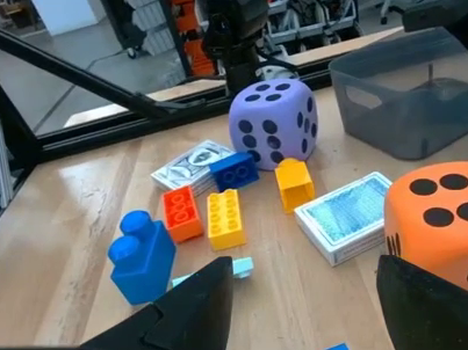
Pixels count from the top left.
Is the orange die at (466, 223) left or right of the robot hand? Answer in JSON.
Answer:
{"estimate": "right"}
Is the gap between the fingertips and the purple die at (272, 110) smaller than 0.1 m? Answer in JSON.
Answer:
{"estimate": false}
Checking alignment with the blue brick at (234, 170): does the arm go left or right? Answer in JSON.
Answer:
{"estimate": "left"}
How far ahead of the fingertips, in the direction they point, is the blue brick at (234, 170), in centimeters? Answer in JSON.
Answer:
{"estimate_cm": 30.6}
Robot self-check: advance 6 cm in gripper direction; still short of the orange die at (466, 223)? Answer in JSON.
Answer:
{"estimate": true}
